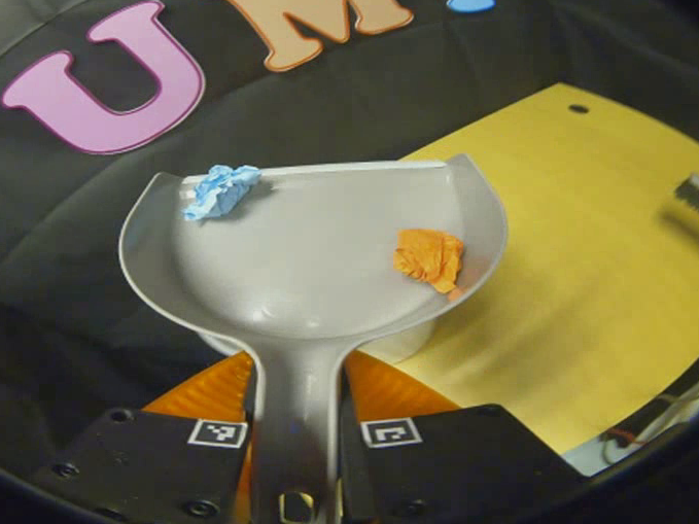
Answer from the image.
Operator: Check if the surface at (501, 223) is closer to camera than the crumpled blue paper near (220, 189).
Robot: Yes
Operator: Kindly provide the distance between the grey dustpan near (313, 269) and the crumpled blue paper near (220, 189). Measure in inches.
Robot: Around 2.9 inches.
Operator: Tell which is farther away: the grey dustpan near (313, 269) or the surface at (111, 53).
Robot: That would be the surface at (111, 53).
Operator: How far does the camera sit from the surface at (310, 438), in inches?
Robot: Around 3.6 inches.
